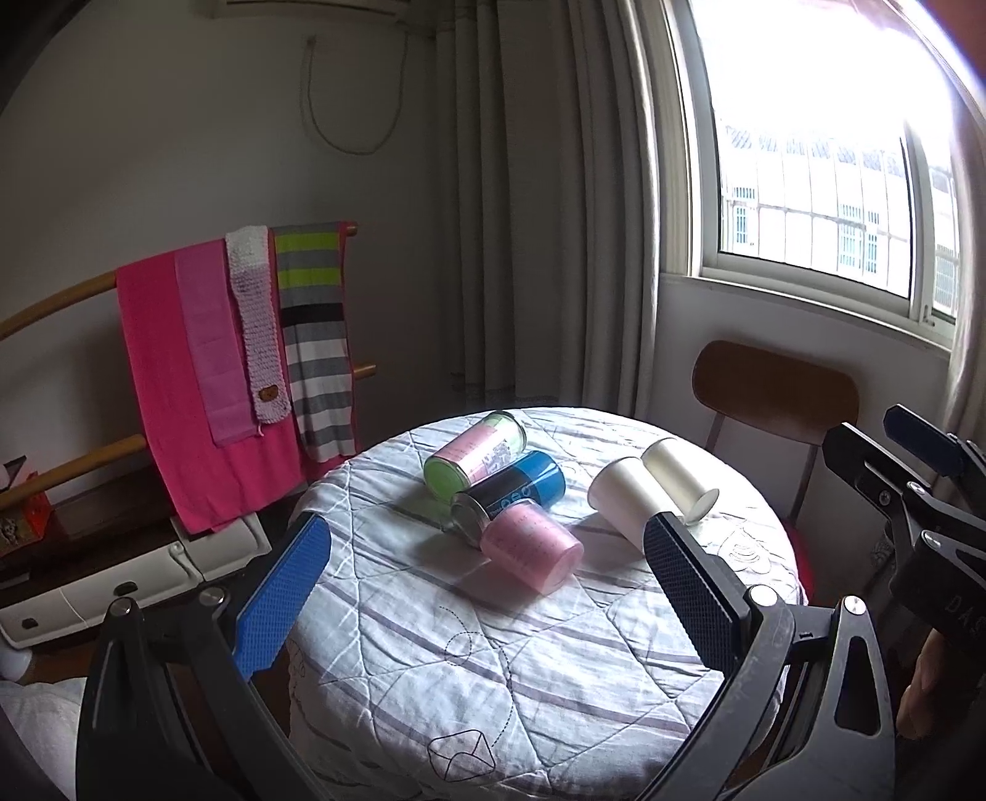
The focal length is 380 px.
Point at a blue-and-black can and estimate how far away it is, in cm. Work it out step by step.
Position in the image: (535, 477)
Edges: (457, 526), (559, 467)
Size in pixels = √((559 - 457)² + (526 - 467)²) = 118 px
True size ≈ 11.9 cm
Distance from the camera = focal length · true size / size in pixels = 380 · 11.9 / 118 = 38.3 cm
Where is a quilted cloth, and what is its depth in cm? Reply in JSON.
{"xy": [439, 679], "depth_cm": 21.6}
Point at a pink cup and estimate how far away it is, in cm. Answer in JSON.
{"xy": [525, 540], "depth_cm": 29.2}
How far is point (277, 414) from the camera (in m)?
0.963
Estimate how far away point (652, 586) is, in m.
0.284
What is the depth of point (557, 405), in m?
1.233
